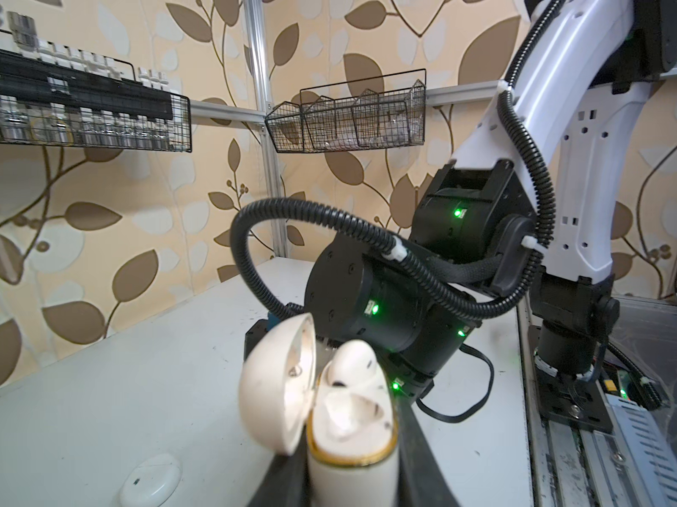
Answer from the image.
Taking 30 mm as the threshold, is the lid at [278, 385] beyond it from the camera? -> yes
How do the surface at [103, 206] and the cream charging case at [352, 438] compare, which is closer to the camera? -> the cream charging case at [352, 438]
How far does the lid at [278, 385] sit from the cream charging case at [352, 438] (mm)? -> 20 mm
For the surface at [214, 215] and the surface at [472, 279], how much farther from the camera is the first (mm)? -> 615 mm
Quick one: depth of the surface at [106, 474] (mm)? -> 317 mm
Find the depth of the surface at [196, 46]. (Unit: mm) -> 706 mm
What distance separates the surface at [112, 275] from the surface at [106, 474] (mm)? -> 393 mm
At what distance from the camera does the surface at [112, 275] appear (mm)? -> 599 mm
